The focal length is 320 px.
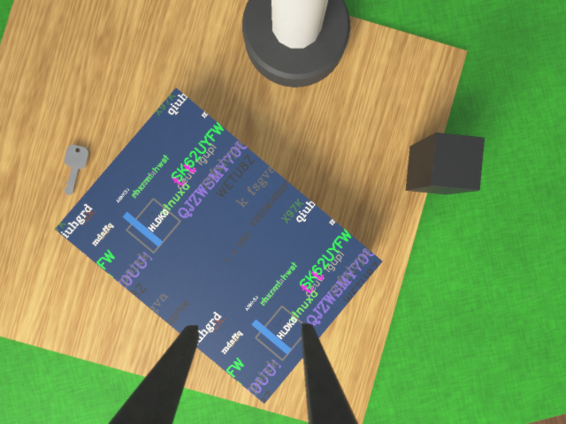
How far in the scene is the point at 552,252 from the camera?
0.953 ft

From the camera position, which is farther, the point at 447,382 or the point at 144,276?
the point at 447,382

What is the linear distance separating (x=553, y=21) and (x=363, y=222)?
0.251 m

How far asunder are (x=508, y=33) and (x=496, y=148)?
4.14 inches

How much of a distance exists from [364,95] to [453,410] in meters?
0.290

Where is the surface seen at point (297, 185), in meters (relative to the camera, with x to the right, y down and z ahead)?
(0.013, -0.023, 0.284)

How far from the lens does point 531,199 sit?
29.1 cm

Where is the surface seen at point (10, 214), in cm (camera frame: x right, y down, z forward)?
(-23.6, 0.2, 28.0)

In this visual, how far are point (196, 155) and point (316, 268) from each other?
0.420 ft

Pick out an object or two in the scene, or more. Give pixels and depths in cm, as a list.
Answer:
- book (218, 244): 25.2 cm
- key (75, 165): 27.8 cm
- block (446, 164): 23.8 cm

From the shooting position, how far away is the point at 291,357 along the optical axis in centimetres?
25.3

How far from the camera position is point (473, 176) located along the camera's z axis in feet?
0.782

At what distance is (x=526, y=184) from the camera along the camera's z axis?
29.1cm

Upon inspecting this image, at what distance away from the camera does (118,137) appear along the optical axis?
0.926 ft

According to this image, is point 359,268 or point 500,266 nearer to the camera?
point 359,268

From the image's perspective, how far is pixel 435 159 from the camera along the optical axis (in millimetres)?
238

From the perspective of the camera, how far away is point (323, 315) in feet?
0.831
